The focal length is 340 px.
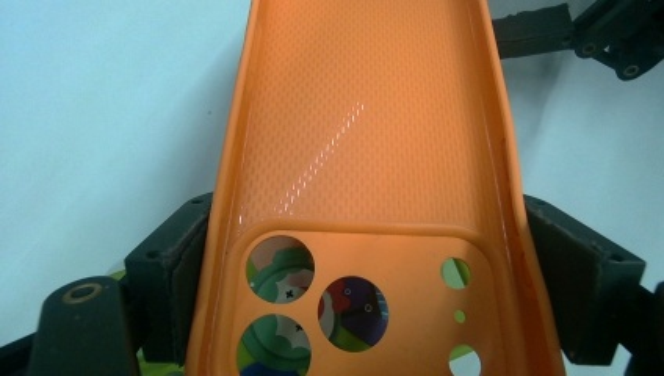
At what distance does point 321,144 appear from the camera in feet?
0.286

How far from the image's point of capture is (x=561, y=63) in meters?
0.198

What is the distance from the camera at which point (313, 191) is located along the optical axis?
0.082m

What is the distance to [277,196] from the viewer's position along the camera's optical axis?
3.19 inches

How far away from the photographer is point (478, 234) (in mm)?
78

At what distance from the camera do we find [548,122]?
0.606 ft

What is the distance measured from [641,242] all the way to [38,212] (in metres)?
0.284

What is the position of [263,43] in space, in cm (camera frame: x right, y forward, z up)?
(-2.0, 10.0, 4.3)

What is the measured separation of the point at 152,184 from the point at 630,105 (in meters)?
0.260

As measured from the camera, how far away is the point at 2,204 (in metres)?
0.147

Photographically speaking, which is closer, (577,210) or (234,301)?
(234,301)

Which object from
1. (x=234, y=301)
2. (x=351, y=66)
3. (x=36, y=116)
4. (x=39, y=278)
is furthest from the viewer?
(x=36, y=116)

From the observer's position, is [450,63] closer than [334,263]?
No

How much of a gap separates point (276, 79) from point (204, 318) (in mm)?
64

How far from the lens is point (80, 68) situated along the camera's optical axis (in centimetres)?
17.0

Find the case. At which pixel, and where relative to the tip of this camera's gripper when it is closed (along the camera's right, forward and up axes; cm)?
[368, 141], offset (0.0, -2.6, 1.9)

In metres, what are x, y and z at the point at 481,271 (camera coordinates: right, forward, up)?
(0.033, 0.076, -0.019)

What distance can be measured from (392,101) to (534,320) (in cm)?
6.1
